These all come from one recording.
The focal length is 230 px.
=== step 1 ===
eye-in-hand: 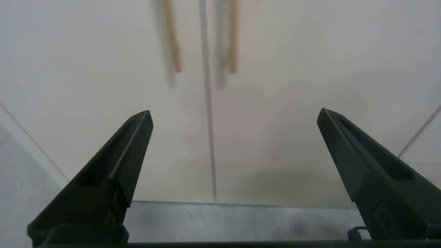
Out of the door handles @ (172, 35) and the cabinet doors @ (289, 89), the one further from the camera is the cabinet doors.
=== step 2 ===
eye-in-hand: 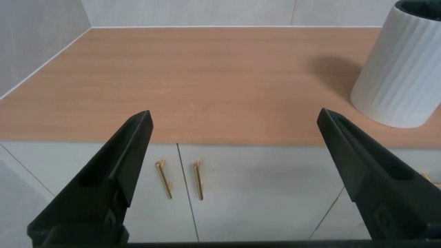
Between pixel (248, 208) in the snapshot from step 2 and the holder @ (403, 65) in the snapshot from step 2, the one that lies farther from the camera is pixel (248, 208) in the snapshot from step 2.
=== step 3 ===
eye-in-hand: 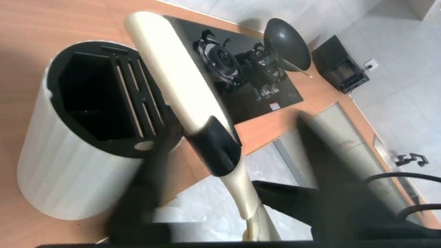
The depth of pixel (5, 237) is 25.5 cm.
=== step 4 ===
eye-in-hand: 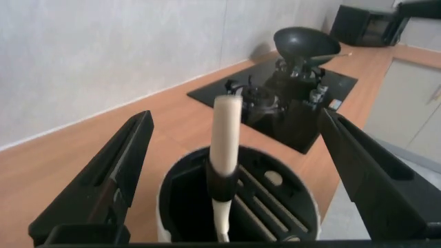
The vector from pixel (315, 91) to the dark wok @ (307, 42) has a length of 35.2 cm.
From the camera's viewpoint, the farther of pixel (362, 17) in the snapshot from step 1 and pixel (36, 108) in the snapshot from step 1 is pixel (36, 108) in the snapshot from step 1.
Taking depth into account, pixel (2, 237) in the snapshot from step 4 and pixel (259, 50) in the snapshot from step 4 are 106.2 cm apart.
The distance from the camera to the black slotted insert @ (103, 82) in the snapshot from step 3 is 23.7 cm.
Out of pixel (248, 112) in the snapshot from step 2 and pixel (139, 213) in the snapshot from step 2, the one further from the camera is pixel (139, 213) in the snapshot from step 2.
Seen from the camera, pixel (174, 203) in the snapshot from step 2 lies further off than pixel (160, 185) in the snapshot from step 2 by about 8.4 cm.
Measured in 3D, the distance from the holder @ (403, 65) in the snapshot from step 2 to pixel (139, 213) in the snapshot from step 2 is 75.6 cm.
